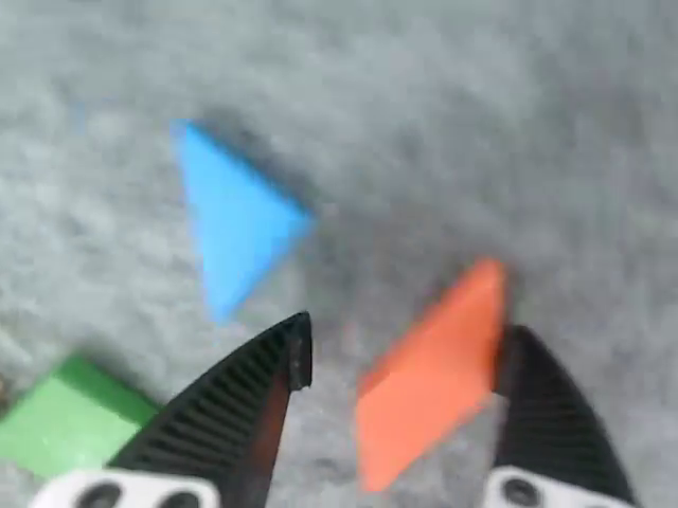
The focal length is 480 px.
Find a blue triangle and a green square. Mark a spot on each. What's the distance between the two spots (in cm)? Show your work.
Blue triangle: pixel (238, 222), depth ≈ 10.6 cm
Green square: pixel (69, 418), depth ≈ 12.4 cm
Gap in the image plane ≈ 6.9 cm
Depth gap = 12.4 - 10.6 = 1.8 cm
Straight-line distance = √(gap in the image plane² + depth gap²) = √(6.9² + 1.8²) = 7.1 cm
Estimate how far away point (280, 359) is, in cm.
10.7
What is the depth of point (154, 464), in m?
0.08
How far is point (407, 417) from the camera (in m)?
0.12
